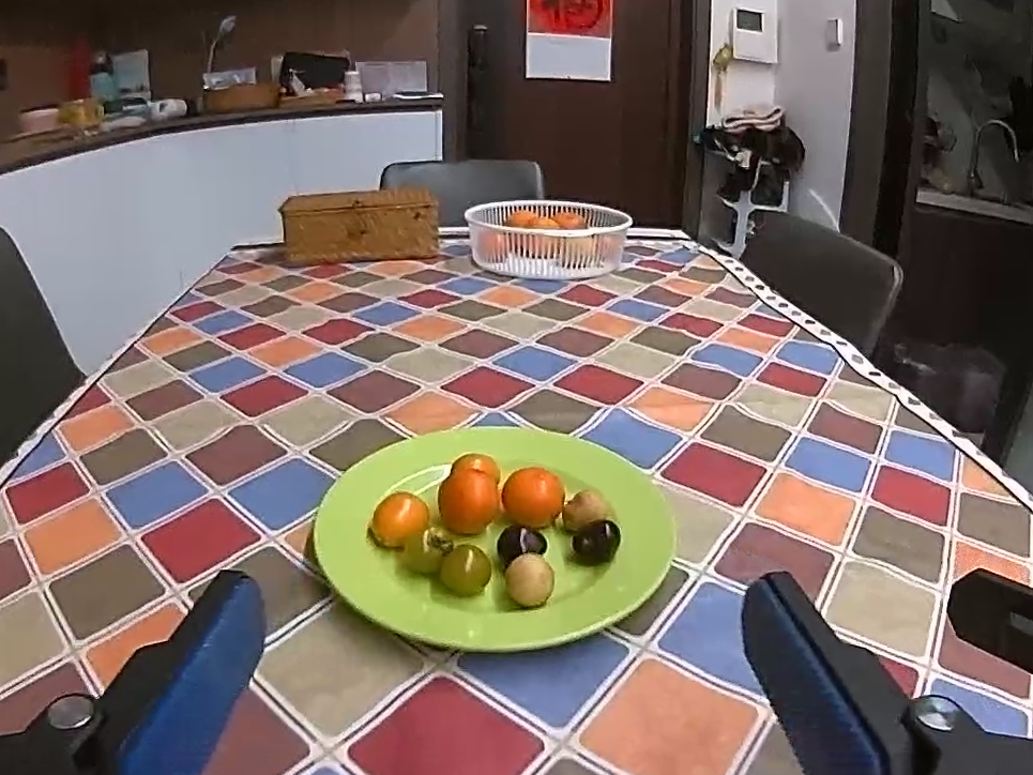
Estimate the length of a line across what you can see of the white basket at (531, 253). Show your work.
Actual size ≈ 23.4 cm
Edge pixels: (470, 240), (625, 240)
Size in pixels = 625 - 470 = 155 px
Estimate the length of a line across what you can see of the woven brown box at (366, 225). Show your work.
Actual size ≈ 24.8 cm
Edge pixels: (284, 231), (437, 221)
Size in pixels = √((437 - 284)² + (231 - 221)²) = 153 px
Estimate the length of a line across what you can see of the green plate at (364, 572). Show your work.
Actual size ≈ 21.7 cm
Edge pixels: (313, 539), (674, 539)
Size in pixels = 674 - 313 = 361 px
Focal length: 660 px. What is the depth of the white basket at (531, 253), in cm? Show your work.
Distance = focal length · actual size / size in pixels = 660 · 23.4 / 155 = 99.6 cm
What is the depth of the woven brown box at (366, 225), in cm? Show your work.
Distance = focal length · actual size / size in pixels = 660 · 24.8 / 153 = 107.0 cm
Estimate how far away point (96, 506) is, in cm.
42.5
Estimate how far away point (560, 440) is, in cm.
48.6
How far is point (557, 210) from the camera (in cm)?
111.8
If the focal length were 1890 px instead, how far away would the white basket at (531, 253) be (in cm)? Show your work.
Distance = focal length · actual size / size in pixels = 1890 · 23.4 / 155 = 285.3 cm
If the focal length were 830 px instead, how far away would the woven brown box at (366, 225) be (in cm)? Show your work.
Distance = focal length · actual size / size in pixels = 830 · 24.8 / 153 = 134.5 cm
